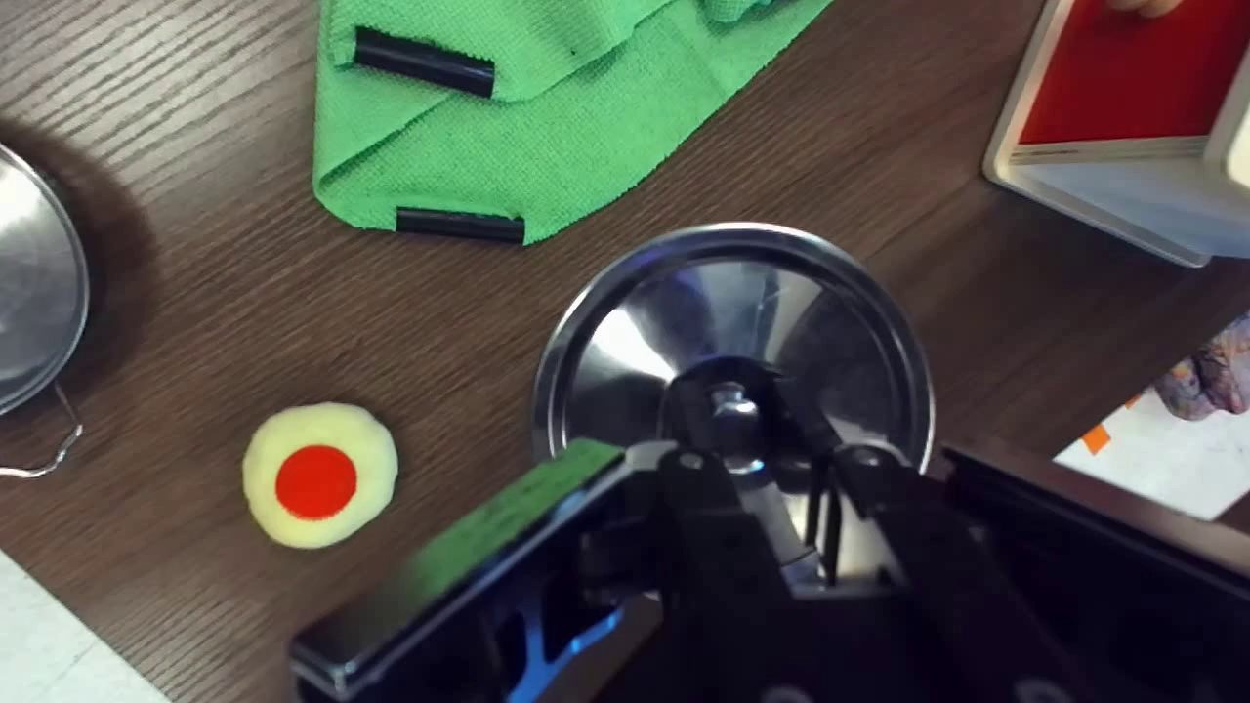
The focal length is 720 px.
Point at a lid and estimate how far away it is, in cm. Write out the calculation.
Location: (748, 291)
Opposite edges: (551, 339), (919, 346)
Apparent size = sqrt((919 - 551)^2 + (346 - 339)^2) = 368 px
Physical size: about 9.6 cm
Depth = focal length * physical size / apparent size = 720 * 9.6 / 368 = 18.8 cm
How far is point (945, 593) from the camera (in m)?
0.086
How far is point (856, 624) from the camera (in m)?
0.089
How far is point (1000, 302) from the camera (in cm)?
36.0
